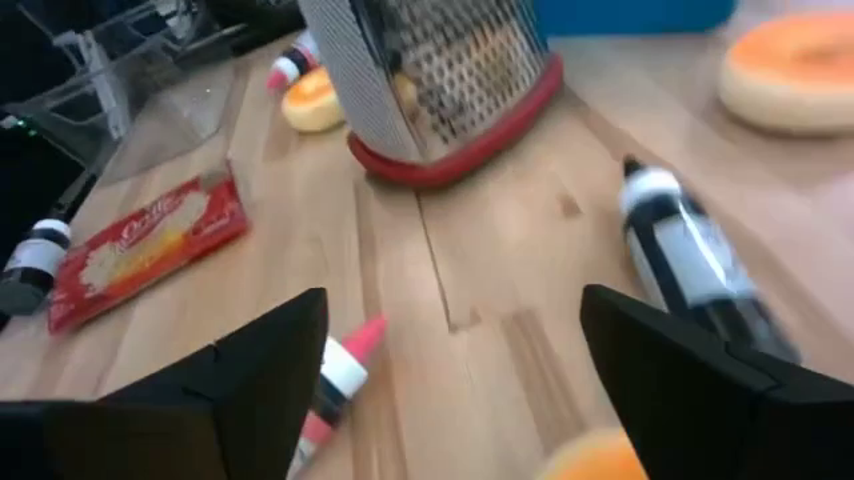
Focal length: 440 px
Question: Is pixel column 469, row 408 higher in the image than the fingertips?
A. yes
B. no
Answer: B

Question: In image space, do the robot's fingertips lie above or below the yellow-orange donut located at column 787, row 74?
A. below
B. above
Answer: A

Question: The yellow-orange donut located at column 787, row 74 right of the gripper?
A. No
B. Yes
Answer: B

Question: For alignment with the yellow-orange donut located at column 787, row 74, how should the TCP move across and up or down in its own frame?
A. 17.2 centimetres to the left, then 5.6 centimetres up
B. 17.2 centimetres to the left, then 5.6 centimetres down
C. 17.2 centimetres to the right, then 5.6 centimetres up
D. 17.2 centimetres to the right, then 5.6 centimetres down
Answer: C

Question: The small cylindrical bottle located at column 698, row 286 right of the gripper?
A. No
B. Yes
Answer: B

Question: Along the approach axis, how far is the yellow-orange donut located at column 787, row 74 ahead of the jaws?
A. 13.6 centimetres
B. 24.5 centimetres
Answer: A

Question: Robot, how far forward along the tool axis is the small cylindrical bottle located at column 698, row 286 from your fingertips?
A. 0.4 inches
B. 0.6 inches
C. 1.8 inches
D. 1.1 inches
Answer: C

